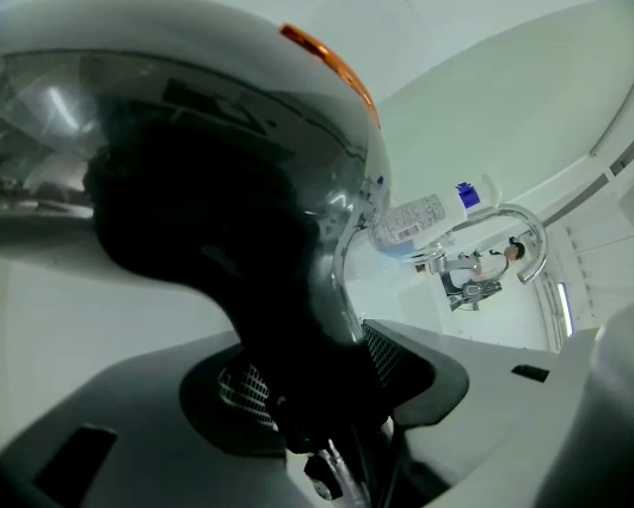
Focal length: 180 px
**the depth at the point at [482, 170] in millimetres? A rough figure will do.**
That's 489 mm.

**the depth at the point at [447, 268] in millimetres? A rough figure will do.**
That's 324 mm.

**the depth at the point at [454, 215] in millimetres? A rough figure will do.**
That's 173 mm.

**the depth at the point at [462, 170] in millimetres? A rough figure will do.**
That's 478 mm.

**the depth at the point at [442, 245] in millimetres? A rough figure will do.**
That's 220 mm.

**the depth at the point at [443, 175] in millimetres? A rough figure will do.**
That's 490 mm.

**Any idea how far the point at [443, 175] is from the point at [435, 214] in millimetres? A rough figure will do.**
Roughly 474 mm.

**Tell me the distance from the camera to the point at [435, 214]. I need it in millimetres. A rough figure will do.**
Depth: 179 mm.

